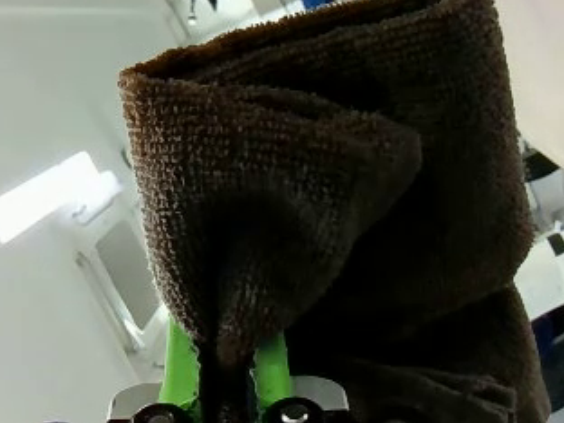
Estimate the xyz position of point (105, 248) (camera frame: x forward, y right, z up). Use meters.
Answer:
(3.154, -0.860, -0.190)

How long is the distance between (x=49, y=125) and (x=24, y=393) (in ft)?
4.680

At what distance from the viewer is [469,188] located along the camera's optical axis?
0.469ft

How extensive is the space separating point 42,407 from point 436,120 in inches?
100.04

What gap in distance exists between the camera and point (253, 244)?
0.122 m

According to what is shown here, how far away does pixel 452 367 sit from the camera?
0.488ft

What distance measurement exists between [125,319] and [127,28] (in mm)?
2409

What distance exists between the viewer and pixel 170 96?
115mm

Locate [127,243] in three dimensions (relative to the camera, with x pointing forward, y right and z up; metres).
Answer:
(3.357, -0.798, -0.171)

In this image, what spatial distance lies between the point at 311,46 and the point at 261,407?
0.225 ft

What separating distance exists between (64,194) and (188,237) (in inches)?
121.14

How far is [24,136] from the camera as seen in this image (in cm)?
291.6

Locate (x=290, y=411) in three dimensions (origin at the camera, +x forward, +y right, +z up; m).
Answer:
(0.108, 0.002, -0.034)

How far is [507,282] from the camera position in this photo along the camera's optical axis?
5.94 inches

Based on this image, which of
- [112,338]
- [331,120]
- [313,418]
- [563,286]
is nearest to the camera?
[313,418]

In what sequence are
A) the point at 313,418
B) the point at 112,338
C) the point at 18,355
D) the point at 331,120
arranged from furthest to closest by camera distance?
the point at 112,338 > the point at 18,355 > the point at 331,120 > the point at 313,418

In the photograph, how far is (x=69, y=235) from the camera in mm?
2956

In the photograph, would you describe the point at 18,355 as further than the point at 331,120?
Yes

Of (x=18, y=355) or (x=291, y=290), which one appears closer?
(x=291, y=290)

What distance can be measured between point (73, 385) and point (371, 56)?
2.715 m

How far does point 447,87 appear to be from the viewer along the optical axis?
132 mm

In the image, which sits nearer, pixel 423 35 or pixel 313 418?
pixel 313 418

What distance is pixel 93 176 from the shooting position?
328.9 cm
